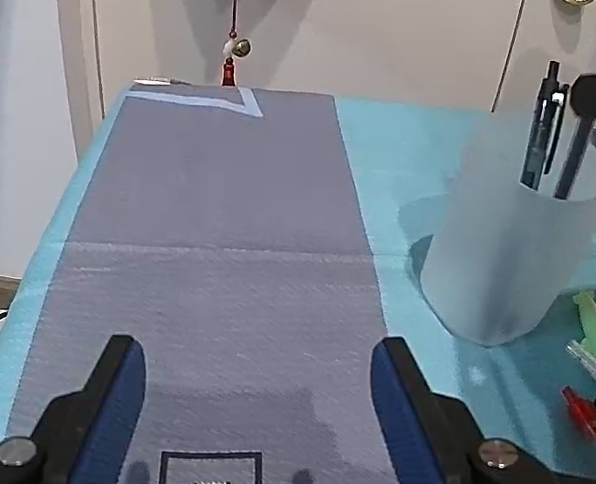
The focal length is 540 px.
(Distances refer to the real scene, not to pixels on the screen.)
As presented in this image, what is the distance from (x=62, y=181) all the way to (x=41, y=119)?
99mm

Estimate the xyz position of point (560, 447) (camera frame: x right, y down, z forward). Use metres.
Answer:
(0.121, 0.095, 0.211)

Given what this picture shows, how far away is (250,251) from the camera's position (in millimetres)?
284

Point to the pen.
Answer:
[571, 168]

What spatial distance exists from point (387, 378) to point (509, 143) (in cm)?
17.0

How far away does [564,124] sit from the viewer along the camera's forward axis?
22.7cm

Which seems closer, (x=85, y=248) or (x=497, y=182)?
(x=497, y=182)

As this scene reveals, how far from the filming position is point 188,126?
37.0 cm

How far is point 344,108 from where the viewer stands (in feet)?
1.363

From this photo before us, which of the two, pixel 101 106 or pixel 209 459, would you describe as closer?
pixel 209 459

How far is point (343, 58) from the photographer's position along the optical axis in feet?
2.036

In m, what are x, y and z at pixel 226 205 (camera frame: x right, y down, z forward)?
(-0.042, -0.021, 0.310)

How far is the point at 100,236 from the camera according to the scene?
0.277 meters

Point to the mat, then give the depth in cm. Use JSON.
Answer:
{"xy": [219, 210], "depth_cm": 30.6}

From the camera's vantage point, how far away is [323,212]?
0.316 metres

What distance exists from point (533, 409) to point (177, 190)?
23.2 cm

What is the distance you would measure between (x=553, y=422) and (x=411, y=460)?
17.3 cm

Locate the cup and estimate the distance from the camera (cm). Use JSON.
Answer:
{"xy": [510, 247], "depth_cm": 21.3}

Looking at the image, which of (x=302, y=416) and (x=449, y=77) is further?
(x=449, y=77)

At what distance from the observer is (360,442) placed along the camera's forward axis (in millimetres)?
209
